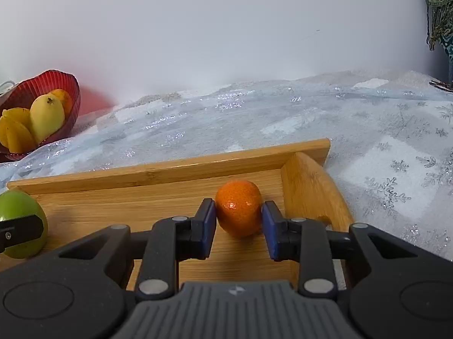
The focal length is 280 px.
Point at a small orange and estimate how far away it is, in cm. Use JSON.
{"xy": [240, 212], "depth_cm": 14.4}
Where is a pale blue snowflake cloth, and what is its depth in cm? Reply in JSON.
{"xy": [431, 161], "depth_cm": 21.4}
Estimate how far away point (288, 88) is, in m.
0.425
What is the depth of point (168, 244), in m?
0.079
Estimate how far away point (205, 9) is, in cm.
49.1
